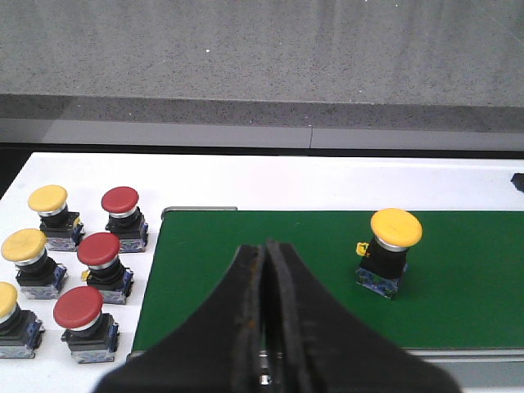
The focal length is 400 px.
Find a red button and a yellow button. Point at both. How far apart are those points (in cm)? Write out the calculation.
Red button: at (79, 306), depth: about 33.5 cm
Yellow button: at (395, 225), depth: about 32.0 cm
Difference in the image plane: about 26.5 cm
Depth difference = 33.5 - 32.0 = 1.5 cm
Straight-line distance = sqrt(difference in the image plane^2 + depth difference^2) = sqrt(26.5^2 + 1.5^2) = 26.5 cm
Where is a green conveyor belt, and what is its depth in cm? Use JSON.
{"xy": [459, 299], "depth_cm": 34.9}
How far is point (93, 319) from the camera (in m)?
0.332
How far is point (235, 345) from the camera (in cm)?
6.3
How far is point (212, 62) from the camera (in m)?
0.626
